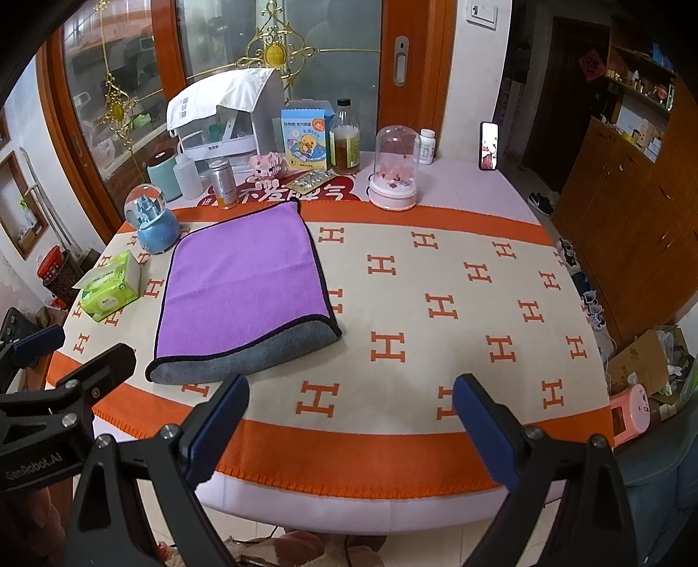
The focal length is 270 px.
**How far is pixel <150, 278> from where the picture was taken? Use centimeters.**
43.1 cm

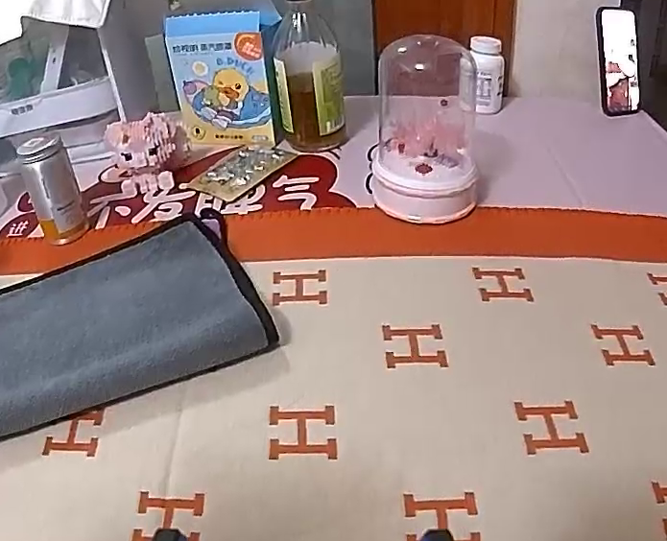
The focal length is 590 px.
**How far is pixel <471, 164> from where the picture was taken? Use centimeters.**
55.9 cm

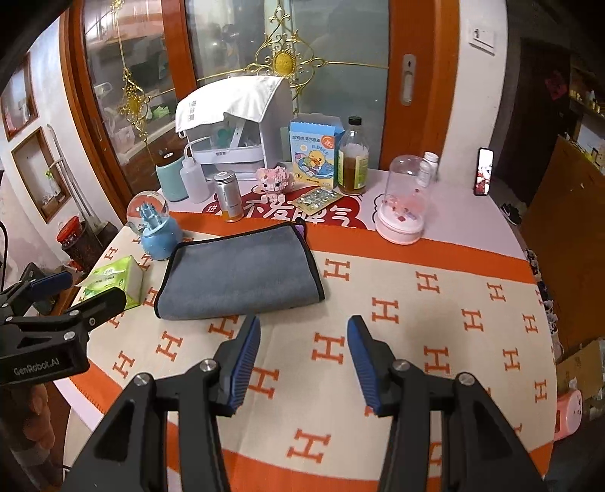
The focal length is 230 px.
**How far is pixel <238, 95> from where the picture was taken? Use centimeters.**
43.3 cm

